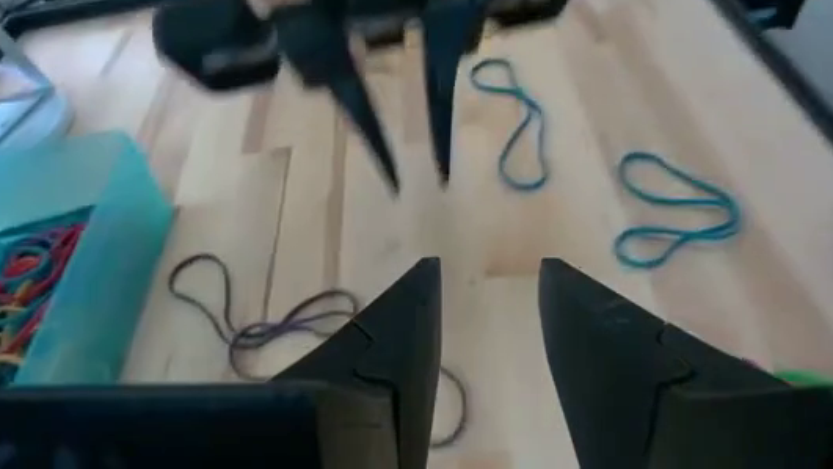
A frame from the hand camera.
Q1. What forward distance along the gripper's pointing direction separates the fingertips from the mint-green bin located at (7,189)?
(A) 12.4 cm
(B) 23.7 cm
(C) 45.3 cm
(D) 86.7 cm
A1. (B) 23.7 cm

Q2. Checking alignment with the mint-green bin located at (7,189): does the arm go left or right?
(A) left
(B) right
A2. (A) left

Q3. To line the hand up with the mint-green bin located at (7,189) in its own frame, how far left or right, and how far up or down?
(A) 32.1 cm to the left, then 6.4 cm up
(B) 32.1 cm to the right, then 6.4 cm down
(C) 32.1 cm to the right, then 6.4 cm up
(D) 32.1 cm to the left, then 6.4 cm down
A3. (D) 32.1 cm to the left, then 6.4 cm down

